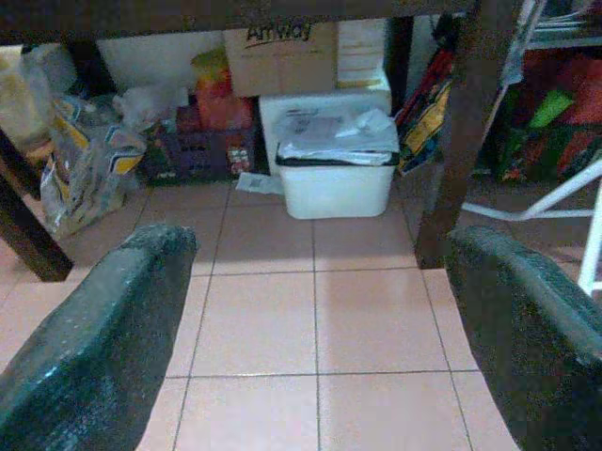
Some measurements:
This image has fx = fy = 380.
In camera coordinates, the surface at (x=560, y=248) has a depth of 99.6 centimetres.
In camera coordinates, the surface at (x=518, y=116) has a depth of 103.5 centimetres.
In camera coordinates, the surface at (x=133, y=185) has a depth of 127.7 centimetres.
